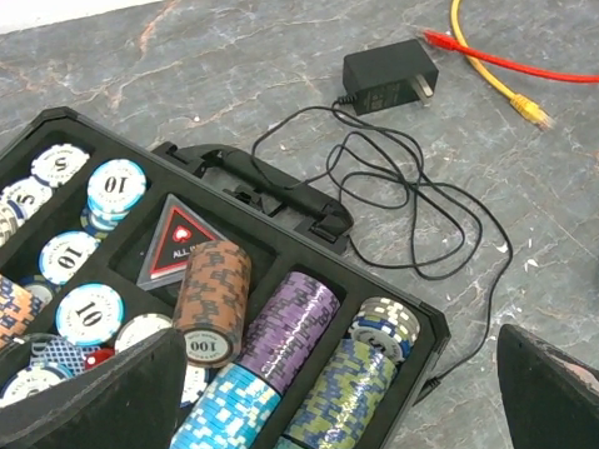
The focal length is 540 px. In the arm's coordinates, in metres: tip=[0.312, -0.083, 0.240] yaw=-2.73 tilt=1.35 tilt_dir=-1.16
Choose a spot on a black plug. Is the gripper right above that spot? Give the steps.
Black plug: pixel (390, 73)
Where the gripper would land: (335, 441)
Gap right in the image ~ 0.045 m
Gap up in the image ~ 0.303 m
Image right, in the arm's axes = (cos(yaw), sin(yaw)) = (cos(-2.73), sin(-2.73)) = (-0.916, -0.400)
Image up, in the arm's axes = (-sin(yaw), cos(yaw)) = (0.400, -0.916)
Move = gap right * image right + gap up * image up = 0.045 * (-0.916, -0.400) + 0.303 * (0.400, -0.916) = (0.080, -0.296) m
Target = tip + move = (0.312, -0.083) + (0.080, -0.296) = (0.392, -0.379) m
Distance to move = sqrt(0.080**2 + (-0.296)**2) = 0.307 m
Lined up (within 0.02 m)? 0.307 >= 0.02, so no
